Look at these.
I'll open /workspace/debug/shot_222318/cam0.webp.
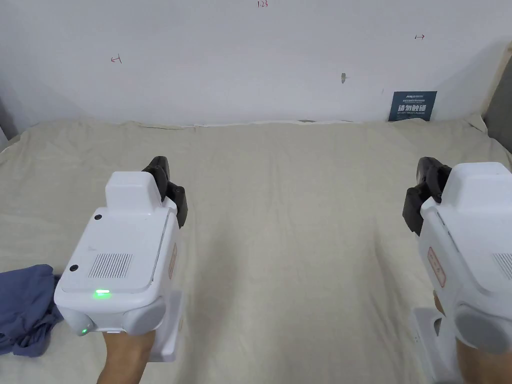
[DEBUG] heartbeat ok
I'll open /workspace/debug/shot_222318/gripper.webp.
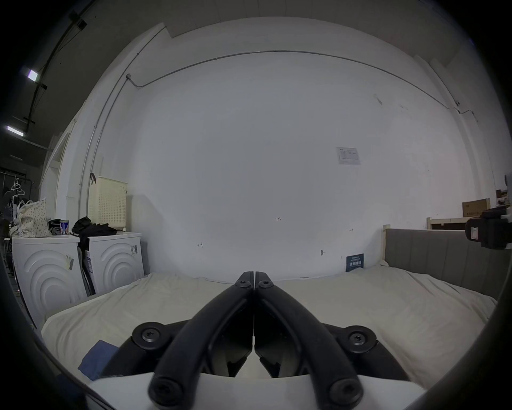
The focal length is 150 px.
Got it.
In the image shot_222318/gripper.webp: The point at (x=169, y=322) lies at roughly 457 mm from the camera.
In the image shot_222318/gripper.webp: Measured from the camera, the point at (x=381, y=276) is 718 mm away.
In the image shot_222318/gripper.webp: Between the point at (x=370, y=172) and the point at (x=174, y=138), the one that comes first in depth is the point at (x=370, y=172).
